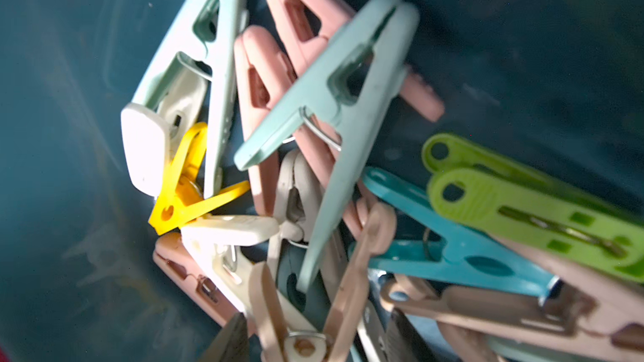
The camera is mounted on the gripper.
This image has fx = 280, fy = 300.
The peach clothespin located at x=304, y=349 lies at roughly 4 in from the camera.
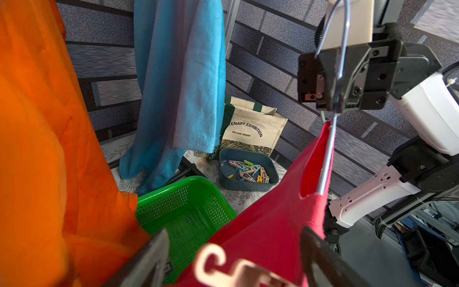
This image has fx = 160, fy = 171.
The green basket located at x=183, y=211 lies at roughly 19 in from the camera.
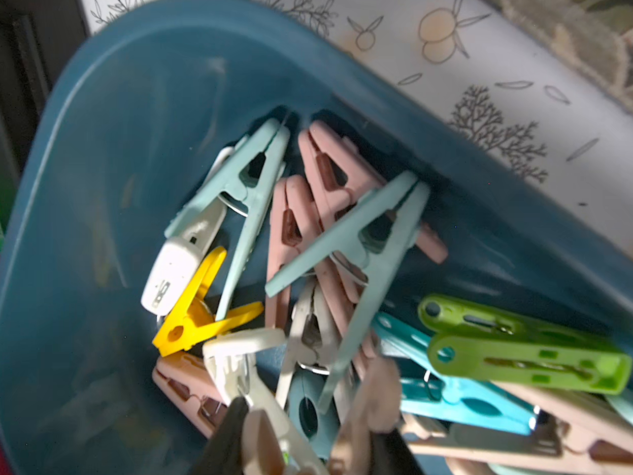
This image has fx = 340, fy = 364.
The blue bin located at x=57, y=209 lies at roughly 4 in from the camera.
